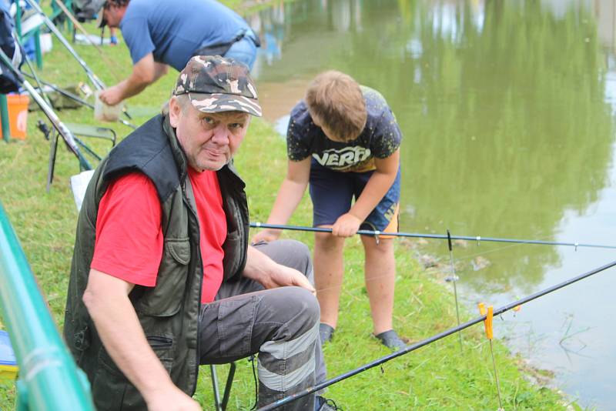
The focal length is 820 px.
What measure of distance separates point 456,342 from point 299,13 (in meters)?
15.1

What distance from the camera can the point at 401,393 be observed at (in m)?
3.16

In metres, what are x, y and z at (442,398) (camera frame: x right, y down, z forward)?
(0.52, 0.74, 3.15)

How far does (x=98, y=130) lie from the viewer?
188 inches

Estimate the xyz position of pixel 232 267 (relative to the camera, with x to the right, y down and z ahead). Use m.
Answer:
(-0.23, 0.19, 2.46)

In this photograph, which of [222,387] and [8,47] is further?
[8,47]

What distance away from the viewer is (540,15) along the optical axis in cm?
1397

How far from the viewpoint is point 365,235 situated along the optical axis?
352cm

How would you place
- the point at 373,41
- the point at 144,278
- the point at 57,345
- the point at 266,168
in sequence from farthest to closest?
the point at 373,41 > the point at 266,168 > the point at 144,278 > the point at 57,345

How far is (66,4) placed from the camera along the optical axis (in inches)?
472

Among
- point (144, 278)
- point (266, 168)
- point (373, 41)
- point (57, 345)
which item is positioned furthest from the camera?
point (373, 41)

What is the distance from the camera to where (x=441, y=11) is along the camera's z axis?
16.2 metres

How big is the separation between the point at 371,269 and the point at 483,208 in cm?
231

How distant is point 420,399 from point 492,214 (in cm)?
265

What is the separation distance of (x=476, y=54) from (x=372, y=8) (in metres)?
7.16

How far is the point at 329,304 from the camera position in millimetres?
3576

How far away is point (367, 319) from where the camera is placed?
12.4 feet

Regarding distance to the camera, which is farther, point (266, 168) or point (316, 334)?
point (266, 168)

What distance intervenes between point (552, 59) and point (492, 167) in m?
4.67

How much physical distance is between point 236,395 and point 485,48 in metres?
9.52

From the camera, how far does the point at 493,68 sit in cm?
1023

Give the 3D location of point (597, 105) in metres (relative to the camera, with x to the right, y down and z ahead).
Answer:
(2.89, -1.00, 8.20)

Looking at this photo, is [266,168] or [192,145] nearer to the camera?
[192,145]
